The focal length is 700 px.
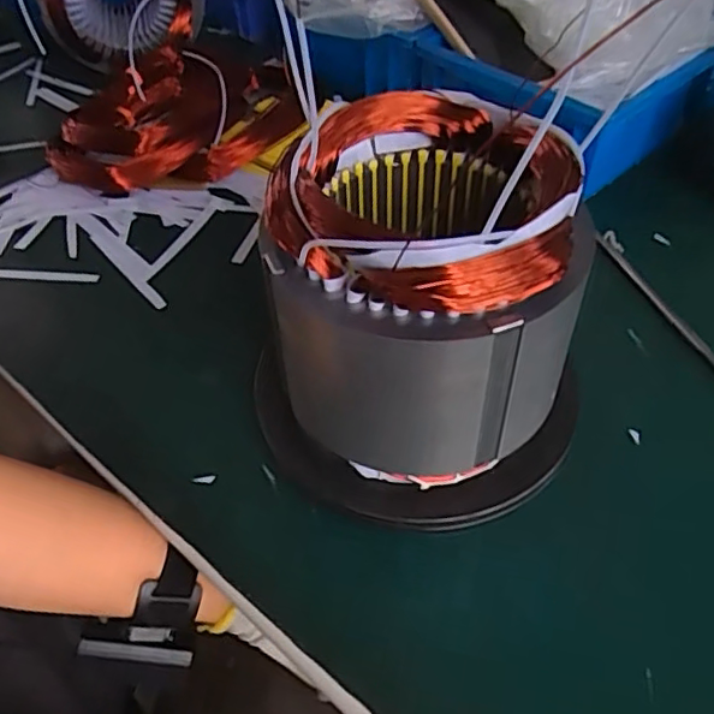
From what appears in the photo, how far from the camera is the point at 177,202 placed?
588 millimetres

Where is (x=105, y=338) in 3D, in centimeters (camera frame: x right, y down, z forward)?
(-17.8, -1.4, 49.8)

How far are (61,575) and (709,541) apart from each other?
0.340 meters

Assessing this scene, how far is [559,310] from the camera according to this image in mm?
301

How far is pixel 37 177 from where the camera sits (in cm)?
59.9

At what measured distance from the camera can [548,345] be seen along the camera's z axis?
32.0cm

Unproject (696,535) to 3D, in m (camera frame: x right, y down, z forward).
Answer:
(0.180, 0.094, 0.378)

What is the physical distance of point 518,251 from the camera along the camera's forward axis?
278 millimetres

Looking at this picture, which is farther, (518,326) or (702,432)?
(702,432)

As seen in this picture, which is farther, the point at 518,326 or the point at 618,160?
the point at 618,160

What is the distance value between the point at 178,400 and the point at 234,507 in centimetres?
9.0

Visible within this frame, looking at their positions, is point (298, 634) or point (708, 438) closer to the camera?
point (298, 634)

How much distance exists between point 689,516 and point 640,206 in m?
0.286

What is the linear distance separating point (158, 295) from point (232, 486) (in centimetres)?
18.1

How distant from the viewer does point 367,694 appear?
1.081ft

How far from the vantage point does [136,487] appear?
406 millimetres

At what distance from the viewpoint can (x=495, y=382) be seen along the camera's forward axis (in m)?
0.313

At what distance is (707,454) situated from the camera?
413mm

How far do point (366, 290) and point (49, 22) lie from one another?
56.7 centimetres

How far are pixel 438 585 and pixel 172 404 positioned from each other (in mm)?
200

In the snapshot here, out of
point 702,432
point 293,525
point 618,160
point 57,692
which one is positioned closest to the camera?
point 293,525

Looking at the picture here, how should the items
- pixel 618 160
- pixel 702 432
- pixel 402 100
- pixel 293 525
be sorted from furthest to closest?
1. pixel 618 160
2. pixel 702 432
3. pixel 293 525
4. pixel 402 100

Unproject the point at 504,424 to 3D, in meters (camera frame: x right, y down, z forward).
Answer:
(0.072, 0.033, 0.343)
